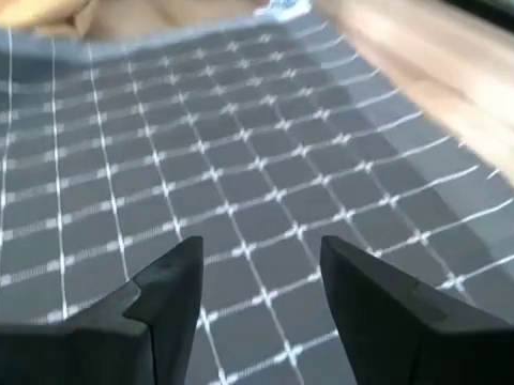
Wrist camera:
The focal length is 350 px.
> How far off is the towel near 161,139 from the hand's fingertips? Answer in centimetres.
~17.9 cm
